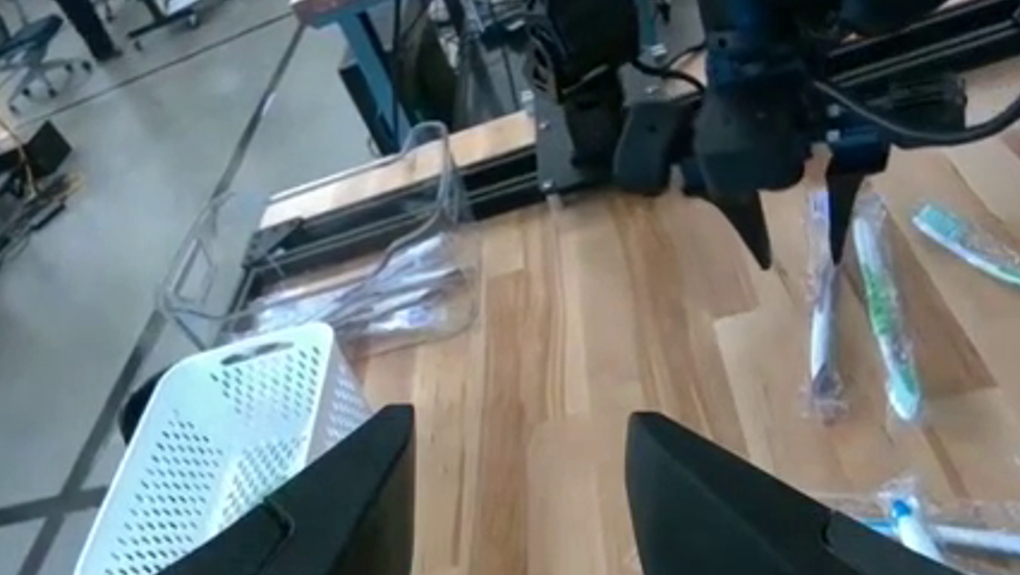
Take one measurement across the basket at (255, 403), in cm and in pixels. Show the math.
True span ≈ 18.9 cm
Edge pixels: (93, 525), (336, 347)
Apparent span = √((336 - 93)² + (525 - 347)²) = 301 px
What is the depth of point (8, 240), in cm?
385.3
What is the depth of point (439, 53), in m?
2.398
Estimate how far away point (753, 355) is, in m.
0.486
